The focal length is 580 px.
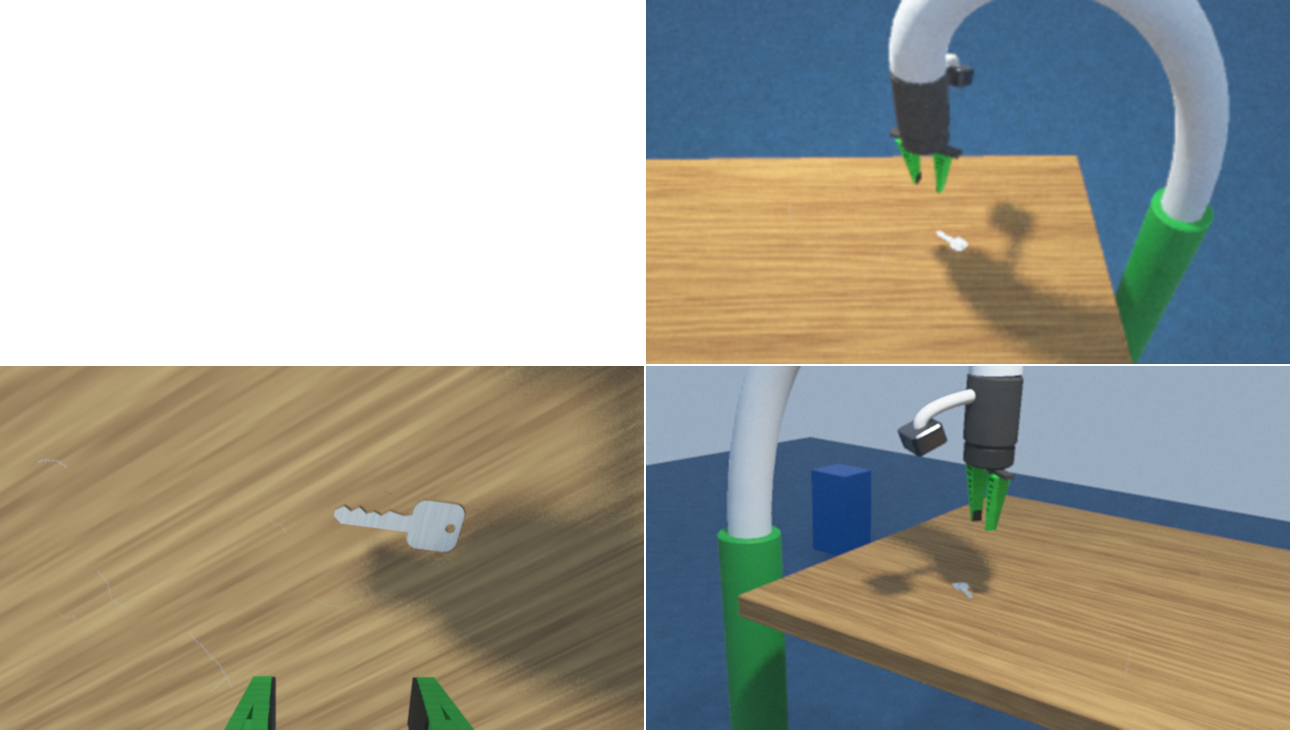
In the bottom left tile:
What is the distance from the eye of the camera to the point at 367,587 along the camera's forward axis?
0.233 metres

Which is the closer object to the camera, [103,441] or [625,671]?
[103,441]

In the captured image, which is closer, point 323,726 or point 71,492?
point 71,492

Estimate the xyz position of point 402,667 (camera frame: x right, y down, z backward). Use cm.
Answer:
(3.5, 5.2, -25.1)

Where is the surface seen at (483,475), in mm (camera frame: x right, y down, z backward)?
(61, -27, -216)

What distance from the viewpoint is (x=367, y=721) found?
263mm

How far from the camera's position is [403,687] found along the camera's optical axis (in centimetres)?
25.6

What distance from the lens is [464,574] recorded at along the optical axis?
234 mm

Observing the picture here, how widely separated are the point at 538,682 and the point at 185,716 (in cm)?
15.9

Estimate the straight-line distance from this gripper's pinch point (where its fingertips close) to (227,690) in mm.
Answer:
131

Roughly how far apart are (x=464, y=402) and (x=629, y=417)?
0.062 metres

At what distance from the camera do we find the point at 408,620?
24.1cm

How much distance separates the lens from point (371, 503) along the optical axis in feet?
0.713

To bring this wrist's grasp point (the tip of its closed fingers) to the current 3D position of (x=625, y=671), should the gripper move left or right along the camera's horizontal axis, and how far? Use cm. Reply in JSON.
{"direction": "right", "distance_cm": 13.3}

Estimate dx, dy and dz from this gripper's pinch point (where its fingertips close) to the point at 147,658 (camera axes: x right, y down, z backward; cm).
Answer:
(-7.7, 1.2, -10.9)

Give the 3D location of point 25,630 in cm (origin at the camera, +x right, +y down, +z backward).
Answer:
(-11.8, 3.3, -22.9)

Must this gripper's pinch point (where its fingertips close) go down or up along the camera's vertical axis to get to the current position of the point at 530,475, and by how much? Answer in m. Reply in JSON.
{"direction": "up", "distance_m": 0.062}

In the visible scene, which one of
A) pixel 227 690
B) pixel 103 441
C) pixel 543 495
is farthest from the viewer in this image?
pixel 227 690

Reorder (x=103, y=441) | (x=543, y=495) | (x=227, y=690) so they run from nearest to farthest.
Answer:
(x=103, y=441) → (x=543, y=495) → (x=227, y=690)

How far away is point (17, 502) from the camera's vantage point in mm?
207

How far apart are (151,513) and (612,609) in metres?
0.194

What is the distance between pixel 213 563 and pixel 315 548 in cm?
4.0

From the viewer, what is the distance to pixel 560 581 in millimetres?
238

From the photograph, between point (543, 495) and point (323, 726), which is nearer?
point (543, 495)

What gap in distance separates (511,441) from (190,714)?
0.175 meters

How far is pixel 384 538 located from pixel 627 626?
4.65 inches

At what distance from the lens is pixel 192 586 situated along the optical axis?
0.226 meters
